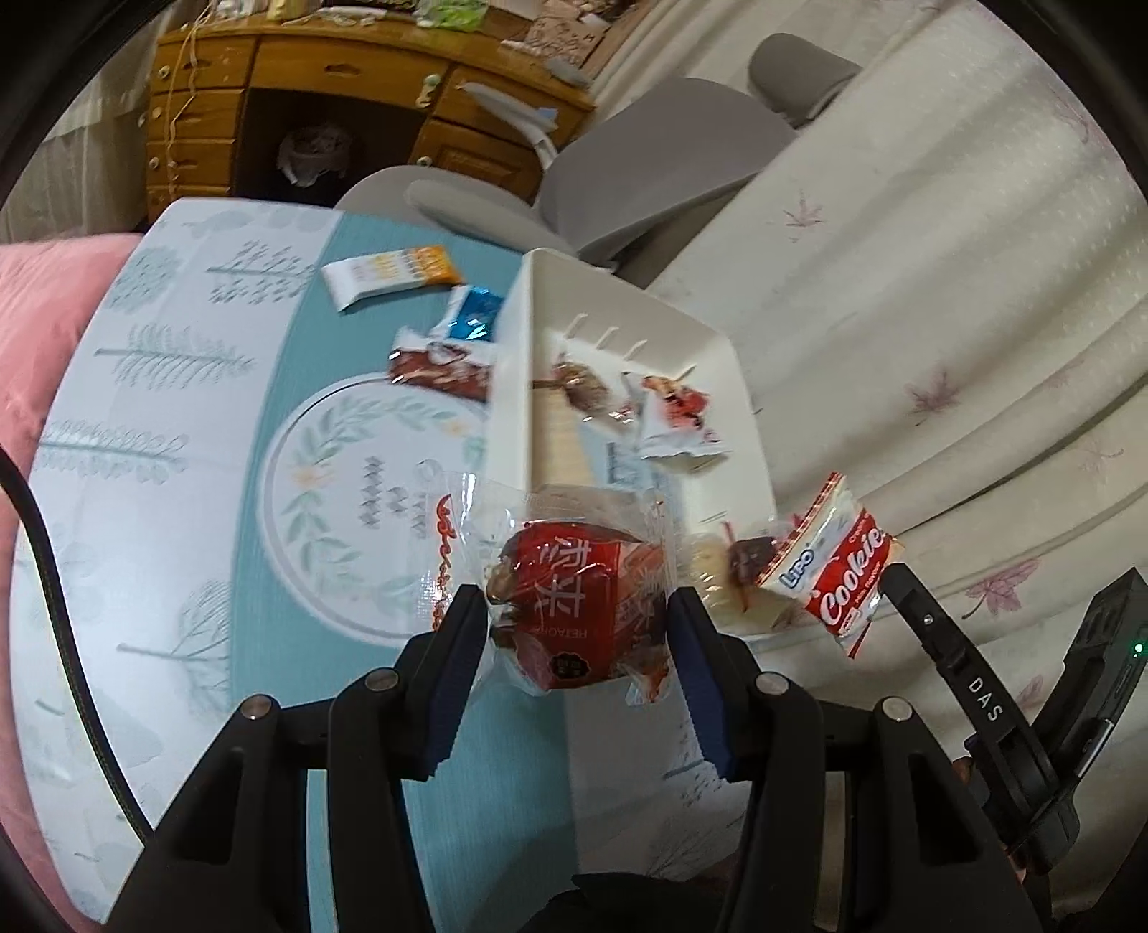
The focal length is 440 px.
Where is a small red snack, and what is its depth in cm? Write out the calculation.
Position in the image: (583, 591)
Edge pixels: (573, 687), (585, 523)
Apparent size = sqrt((585 - 573)^2 + (687 - 523)^2) = 164 px
Actual size ≈ 4.1 cm
Distance = focal length * actual size / apparent size = 440 * 4.1 / 164 = 11.0 cm
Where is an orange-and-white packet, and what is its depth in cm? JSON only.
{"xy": [831, 562], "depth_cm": 18.7}
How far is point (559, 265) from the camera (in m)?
0.358
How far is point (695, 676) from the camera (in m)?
0.083
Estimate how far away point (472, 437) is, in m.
0.344
